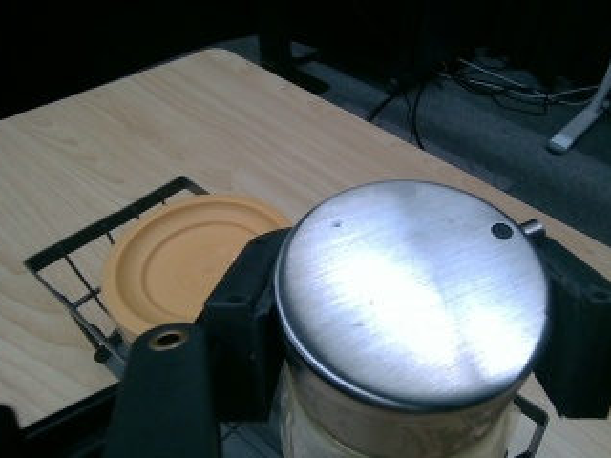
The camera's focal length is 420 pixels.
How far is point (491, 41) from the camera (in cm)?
205.1
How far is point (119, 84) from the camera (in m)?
0.497
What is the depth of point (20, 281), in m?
0.306
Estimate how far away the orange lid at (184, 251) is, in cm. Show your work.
Physical span ~ 7.3 cm
Opposite edges: (114, 320), (240, 197)
Span in the image = sqrt((240 - 114)**2 + (320 - 197)**2) = 176 px
Distance = focal length * physical span / span in the image = 420 * 7.3 / 176 = 17.4 cm
